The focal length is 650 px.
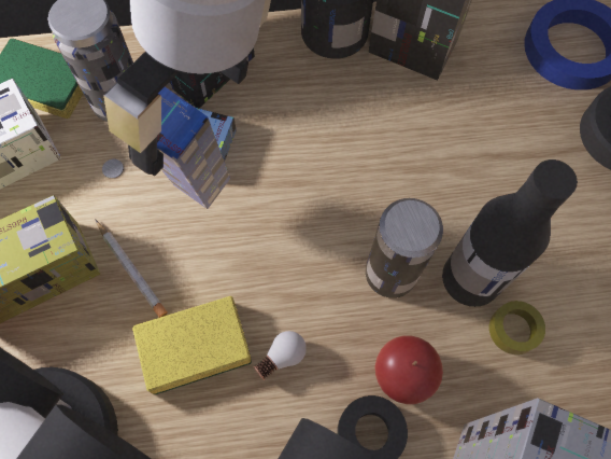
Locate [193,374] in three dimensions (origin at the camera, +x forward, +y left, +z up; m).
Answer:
(0.596, 0.103, -0.133)

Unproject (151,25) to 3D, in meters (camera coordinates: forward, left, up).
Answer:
(0.333, 0.080, 0.106)

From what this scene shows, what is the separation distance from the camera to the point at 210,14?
316 millimetres

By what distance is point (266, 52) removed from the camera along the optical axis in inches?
29.83

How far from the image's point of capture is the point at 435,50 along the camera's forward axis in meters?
0.701

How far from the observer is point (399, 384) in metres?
0.571

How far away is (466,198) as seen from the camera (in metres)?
0.692

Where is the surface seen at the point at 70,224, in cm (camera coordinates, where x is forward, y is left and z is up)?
(61.8, 22.5, 0.5)

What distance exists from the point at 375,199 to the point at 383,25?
0.192 meters

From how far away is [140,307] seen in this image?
0.645 meters

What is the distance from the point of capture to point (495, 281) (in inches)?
22.41

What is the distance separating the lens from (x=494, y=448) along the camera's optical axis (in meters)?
0.475

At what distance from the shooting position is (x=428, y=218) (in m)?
0.538

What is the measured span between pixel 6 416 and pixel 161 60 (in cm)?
23.0

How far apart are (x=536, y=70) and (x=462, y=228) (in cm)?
22.3
